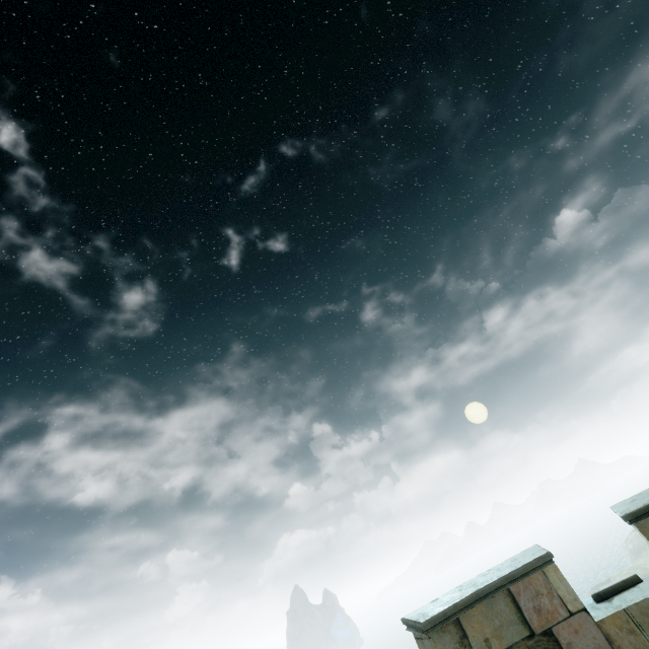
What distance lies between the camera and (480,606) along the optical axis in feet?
16.3

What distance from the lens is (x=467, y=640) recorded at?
4688 mm

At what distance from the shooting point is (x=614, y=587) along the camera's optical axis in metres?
5.11

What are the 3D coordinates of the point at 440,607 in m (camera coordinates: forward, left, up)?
(4.98, -1.78, -4.35)

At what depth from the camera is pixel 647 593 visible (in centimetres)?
469

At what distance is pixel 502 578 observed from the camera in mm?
5098

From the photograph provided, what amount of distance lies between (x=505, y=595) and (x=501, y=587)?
10cm

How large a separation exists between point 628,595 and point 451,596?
8.41 ft

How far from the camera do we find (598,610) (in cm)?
491

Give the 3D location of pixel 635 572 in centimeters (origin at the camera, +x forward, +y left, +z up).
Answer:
(6625, -6346, -5062)

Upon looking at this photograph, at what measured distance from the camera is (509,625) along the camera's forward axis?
4.82 metres

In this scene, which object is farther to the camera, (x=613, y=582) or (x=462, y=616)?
(x=613, y=582)

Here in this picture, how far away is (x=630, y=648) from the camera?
4473mm

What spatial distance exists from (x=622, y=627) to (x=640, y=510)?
5.27 feet

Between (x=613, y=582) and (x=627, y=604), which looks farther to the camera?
(x=613, y=582)

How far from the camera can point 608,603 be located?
4945mm

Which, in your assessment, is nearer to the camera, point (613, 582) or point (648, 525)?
point (648, 525)

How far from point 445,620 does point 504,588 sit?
1.08 metres

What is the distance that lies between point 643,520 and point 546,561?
61.3 inches

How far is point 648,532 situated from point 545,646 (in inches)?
89.4

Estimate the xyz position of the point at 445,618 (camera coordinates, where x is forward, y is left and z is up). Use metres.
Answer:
(4.79, -1.79, -4.34)
